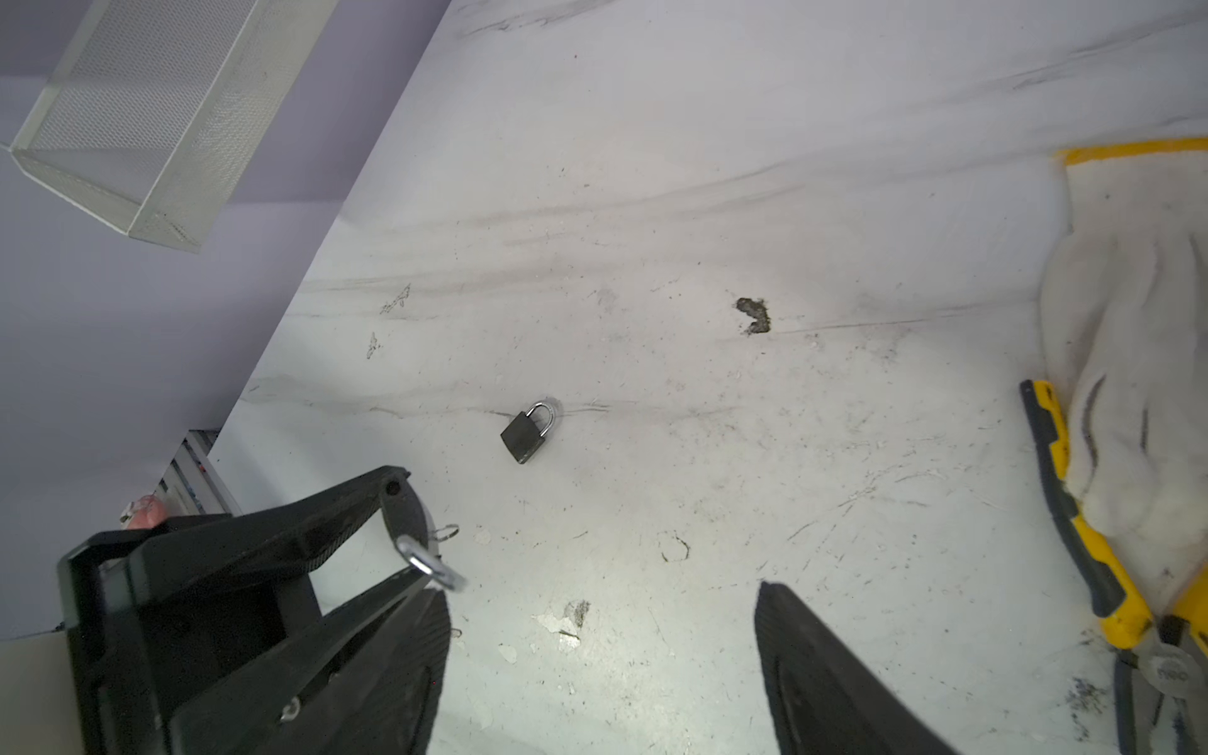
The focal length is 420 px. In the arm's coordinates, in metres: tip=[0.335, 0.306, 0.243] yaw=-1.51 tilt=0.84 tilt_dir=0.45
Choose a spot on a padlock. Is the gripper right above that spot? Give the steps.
Padlock: at (522, 436)
Spot straight below the gripper: (722, 536)
Offset right in the picture ≈ -0.155 m
Offset up in the picture ≈ 0.073 m
Picture right, in the arm's axes = (cos(yaw), sin(yaw)) = (cos(-1.51), sin(-1.51)) = (0.061, -0.998)
Picture up, in the arm's axes = (-sin(yaw), cos(yaw)) = (0.998, 0.061)
Move = offset right × picture right + offset up × picture up = -0.155 × (0.061, -0.998) + 0.073 × (0.998, 0.061) = (0.063, 0.159) m
Target = tip + move = (0.335, 0.306) + (0.063, 0.159) = (0.398, 0.465) m
Length of the move = √(0.063² + 0.159²) = 0.171 m
Lined up (within 0.02 m)? 0.171 ≥ 0.02, so no
